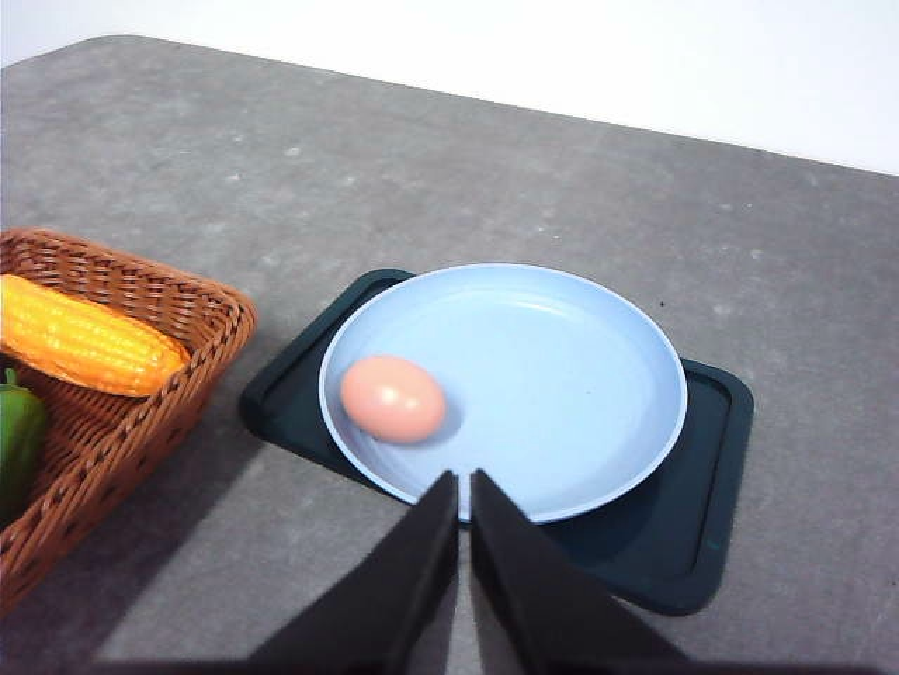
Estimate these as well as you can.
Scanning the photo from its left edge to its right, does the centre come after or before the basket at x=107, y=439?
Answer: after
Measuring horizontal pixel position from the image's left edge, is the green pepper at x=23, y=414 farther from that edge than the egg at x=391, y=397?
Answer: no
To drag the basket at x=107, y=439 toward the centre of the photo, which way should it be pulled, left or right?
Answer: right
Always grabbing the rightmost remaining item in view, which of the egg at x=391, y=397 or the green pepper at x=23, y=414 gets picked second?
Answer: the green pepper
